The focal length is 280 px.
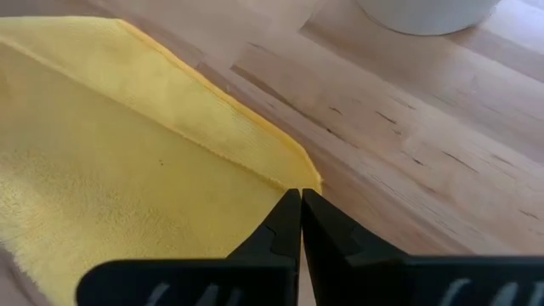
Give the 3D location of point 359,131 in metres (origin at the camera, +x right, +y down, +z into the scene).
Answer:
(0.048, -0.014, 0.162)

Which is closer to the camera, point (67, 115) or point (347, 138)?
point (347, 138)

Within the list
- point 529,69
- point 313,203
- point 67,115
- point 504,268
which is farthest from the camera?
point 67,115

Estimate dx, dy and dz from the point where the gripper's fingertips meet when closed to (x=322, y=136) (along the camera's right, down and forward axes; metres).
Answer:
(0.016, -0.029, 0.055)

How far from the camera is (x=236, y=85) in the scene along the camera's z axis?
7.10 inches

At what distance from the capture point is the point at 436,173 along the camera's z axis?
0.492ft

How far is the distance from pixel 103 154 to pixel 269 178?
4.33 inches

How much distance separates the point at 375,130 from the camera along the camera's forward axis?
0.160m

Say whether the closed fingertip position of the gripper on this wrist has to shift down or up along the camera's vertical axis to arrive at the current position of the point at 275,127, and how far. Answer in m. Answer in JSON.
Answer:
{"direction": "up", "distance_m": 0.035}

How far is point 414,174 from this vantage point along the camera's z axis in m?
0.152

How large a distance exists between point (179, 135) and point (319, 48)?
106 mm

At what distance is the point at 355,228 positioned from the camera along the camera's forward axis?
0.234 feet

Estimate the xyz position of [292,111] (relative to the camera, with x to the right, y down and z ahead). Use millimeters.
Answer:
(9, -26, 170)

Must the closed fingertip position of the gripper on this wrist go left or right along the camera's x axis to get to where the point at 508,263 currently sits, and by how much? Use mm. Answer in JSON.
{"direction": "right", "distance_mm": 19}

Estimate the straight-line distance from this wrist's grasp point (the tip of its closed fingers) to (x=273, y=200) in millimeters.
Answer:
49

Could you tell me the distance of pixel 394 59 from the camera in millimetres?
169

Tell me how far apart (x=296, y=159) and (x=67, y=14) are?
21.9 cm

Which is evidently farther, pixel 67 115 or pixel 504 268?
pixel 67 115

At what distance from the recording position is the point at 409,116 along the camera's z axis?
16.0 cm

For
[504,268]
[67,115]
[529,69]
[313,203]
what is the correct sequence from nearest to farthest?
[504,268], [313,203], [529,69], [67,115]

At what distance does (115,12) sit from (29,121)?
10.1cm

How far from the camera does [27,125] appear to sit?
18.7cm

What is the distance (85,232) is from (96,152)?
1.97 inches

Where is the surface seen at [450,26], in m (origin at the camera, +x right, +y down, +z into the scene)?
(0.107, -0.079, 0.170)

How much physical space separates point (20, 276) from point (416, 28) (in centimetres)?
29.0

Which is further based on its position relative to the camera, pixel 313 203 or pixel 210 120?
pixel 210 120

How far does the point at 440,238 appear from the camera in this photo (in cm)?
14.2
